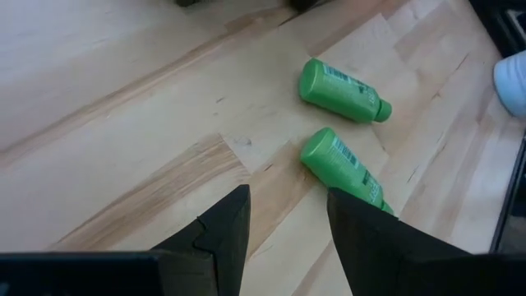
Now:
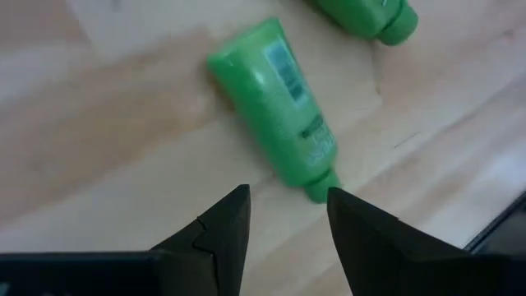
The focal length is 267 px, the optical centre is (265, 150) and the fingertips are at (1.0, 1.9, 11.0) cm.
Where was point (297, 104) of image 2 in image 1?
[355, 166]
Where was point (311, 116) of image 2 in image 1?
[363, 171]
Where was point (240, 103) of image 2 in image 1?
[322, 175]
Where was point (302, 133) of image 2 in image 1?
[363, 182]
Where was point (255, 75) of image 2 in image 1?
[331, 157]
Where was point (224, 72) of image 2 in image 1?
[312, 161]
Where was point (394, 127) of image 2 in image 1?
[402, 168]
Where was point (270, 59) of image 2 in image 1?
[337, 147]
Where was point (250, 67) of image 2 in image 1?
[327, 154]
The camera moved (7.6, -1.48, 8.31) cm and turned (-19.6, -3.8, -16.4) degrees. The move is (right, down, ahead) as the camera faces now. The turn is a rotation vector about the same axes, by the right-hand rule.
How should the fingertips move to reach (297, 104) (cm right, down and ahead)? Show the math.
In image 1: (355, 166)
Lens distortion: small
Corrected for the turn = (355, 166) rotated by (19.6, 3.8, 16.4) degrees = (382, 102)
Disparity in x = 382 - 297 = 85 px
Pixels from centre = 382 - 265 = 117 px
Depth = (focal length · move right - pixels from centre · move ahead) / disparity = (267 · 7.6 - 117 · 8.31) / 85 = (2029.2 - 972.27) / 85 = 1056.93 / 85 = 12.4 cm
Right of the camera = (x - centre x) · depth / focal length = (297 - 265) · 12.4 / 267 = 1.5 cm
Down from the camera = (y - centre y) · depth / focal length = (104 - 150) · 12.4 / 267 = -2.1 cm
From the fingertips = (right, down, depth) - fingertips = (1.5, -2.1, 12.4) - (1.0, 1.9, 11.0) = (0.5, -4.0, 1.4) cm
Would closing now pinch that exact spot? no
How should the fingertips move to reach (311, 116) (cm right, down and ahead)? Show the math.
In image 1: (363, 171)
Lens distortion: small
Corrected for the turn = (363, 171) rotated by (19.6, 3.8, 16.4) degrees = (388, 110)
Disparity in x = 388 - 311 = 77 px
Pixels from centre = 388 - 265 = 123 px
Depth = (focal length · move right - pixels from centre · move ahead) / disparity = (267 · 7.6 - 123 · 8.31) / 77 = (2029.2 - 1022.13) / 77 = 1007.07 / 77 = 13.1 cm
Right of the camera = (x - centre x) · depth / focal length = (311 - 265) · 13.1 / 267 = 2.3 cm
Down from the camera = (y - centre y) · depth / focal length = (116 - 150) · 13.1 / 267 = -1.7 cm
From the fingertips = (right, down, depth) - fingertips = (2.3, -1.7, 13.1) - (1.0, 1.9, 11.0) = (1.3, -3.6, 2.1) cm
Would closing now pinch that exact spot? no
